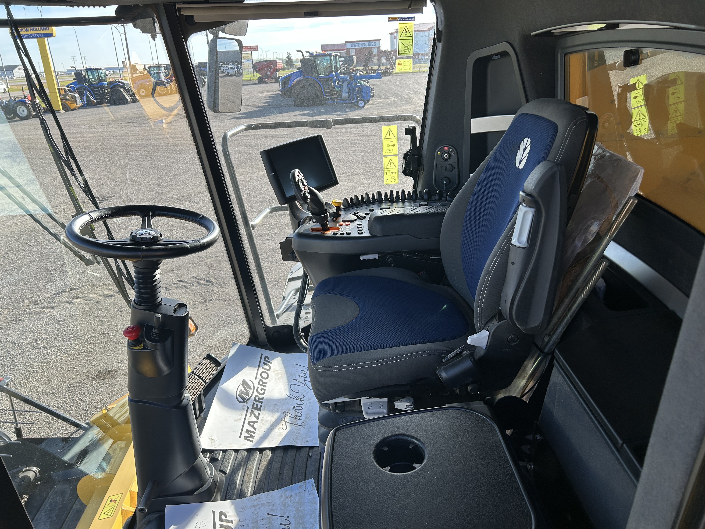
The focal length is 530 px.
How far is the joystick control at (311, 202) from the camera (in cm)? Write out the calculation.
Edge pixels: (290, 173), (328, 220)
True size: about 20.1 cm
Apparent size = sqrt((328 - 290)^2 + (220 - 173)^2) = 60 px
Distance from the camera = focal length * true size / apparent size = 530 * 20.1 / 60 = 177.6 cm
